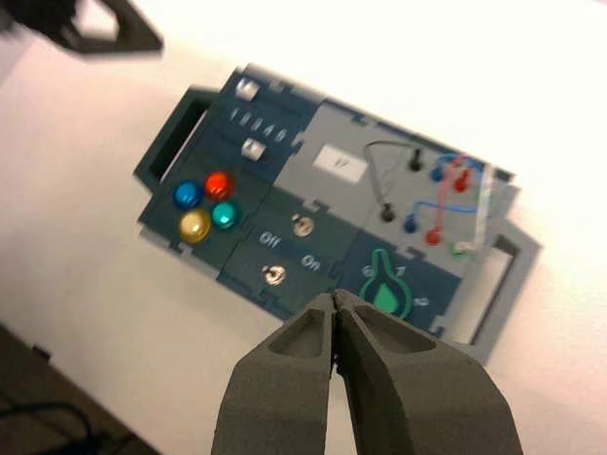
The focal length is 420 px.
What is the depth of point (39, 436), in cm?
124.6
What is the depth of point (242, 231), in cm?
39.6
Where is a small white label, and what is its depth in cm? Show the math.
Location: (337, 160)
Edges: (319, 153), (362, 174)
Span in pixels = √((362 − 319)² + (174 − 153)²) = 48 px
Physical span ≈ 4.7 cm
Distance = focal length × physical span / span in pixels = 420 × 4.7 / 48 = 41.1 cm
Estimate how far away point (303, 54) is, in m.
0.540
